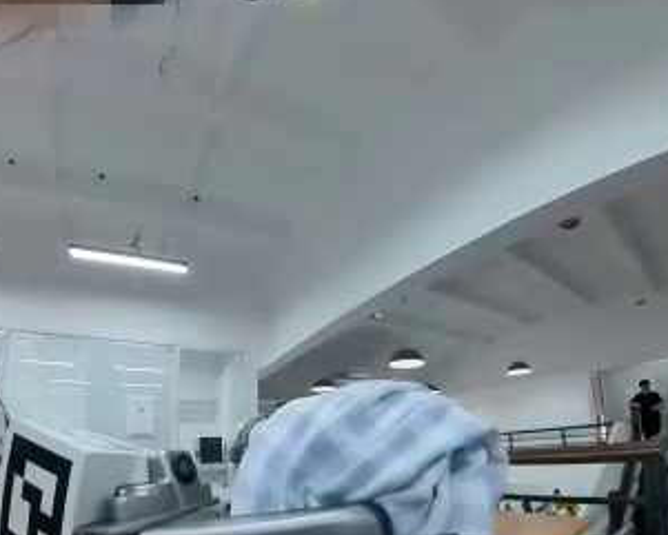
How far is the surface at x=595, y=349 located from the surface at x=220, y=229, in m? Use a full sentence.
The distance separating the surface at x=595, y=349 and the surface at x=220, y=229 is roughly 6.32 metres.
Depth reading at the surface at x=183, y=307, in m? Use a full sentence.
Seen from the camera, the surface at x=183, y=307 lies at a depth of 4.34 metres.
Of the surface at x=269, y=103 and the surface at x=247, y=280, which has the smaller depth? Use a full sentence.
For the surface at x=269, y=103 versus the surface at x=247, y=280, closer to the camera is the surface at x=269, y=103.
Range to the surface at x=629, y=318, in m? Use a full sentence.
The z-distance from the camera to the surface at x=629, y=318 is 4.47 metres.
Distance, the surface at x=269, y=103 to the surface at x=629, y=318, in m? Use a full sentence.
The Euclidean distance from the surface at x=269, y=103 to the surface at x=629, y=318 measures 6.24 metres.
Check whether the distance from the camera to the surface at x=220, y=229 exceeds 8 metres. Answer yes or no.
no
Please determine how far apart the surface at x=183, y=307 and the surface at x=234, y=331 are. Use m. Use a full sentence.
The estimated distance from the surface at x=234, y=331 to the surface at x=183, y=307 is 0.69 metres.
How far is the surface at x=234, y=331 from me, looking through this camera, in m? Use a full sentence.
The surface at x=234, y=331 sits 4.48 metres from the camera.
